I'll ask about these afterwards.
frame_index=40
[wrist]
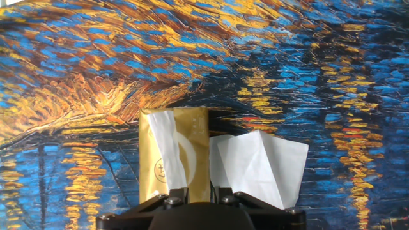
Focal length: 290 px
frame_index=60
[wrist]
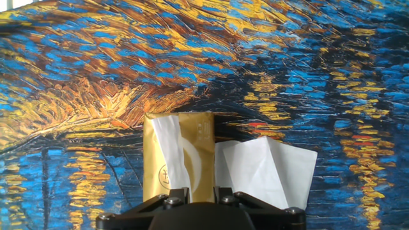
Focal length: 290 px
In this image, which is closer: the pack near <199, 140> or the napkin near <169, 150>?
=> napkin
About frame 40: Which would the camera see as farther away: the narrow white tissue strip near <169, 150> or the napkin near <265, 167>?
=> napkin
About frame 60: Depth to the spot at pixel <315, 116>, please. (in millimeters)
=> 403
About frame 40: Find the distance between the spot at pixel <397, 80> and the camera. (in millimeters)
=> 418
